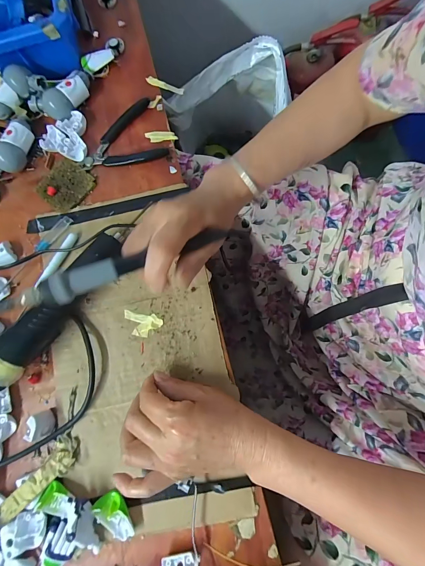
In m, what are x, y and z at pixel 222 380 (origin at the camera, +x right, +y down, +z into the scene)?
(0.011, 0.106, 0.314)

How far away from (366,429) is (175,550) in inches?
10.30

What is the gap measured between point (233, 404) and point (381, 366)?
0.23 metres

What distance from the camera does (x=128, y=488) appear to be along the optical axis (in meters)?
0.25

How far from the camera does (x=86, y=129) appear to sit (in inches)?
14.98

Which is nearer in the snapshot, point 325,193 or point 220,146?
point 325,193

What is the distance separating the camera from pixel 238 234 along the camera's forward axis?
1.501 feet

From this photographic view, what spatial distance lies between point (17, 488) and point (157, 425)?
17.9cm

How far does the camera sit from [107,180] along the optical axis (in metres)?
0.37

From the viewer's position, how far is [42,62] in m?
0.37

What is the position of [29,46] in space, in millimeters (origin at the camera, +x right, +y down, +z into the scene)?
(-219, -284, 347)

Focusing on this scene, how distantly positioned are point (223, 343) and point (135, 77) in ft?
1.22

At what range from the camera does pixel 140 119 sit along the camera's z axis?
381mm

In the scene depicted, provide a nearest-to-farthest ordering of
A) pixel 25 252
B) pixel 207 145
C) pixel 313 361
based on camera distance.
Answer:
pixel 25 252
pixel 313 361
pixel 207 145

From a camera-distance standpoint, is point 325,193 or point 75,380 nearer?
point 75,380

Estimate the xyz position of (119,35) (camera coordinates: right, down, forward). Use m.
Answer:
(-0.133, -0.356, 0.415)

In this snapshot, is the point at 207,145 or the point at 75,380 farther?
the point at 207,145

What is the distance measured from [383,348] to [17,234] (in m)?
0.50

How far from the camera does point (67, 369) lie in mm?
326

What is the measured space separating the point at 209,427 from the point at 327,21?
1.10 meters

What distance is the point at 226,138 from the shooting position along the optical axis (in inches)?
34.06

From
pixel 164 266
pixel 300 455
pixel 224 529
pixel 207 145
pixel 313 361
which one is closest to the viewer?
pixel 164 266

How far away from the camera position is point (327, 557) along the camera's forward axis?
0.31 metres
